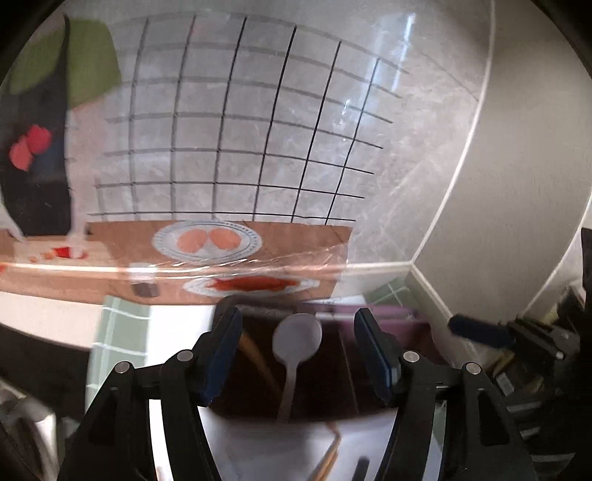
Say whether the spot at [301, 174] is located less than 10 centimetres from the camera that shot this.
no
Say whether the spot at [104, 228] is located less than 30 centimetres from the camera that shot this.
yes
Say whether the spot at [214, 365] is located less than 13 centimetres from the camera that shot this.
yes
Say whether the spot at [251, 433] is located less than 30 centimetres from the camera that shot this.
yes
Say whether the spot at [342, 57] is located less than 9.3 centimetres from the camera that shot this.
no
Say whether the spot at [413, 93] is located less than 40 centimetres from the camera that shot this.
yes
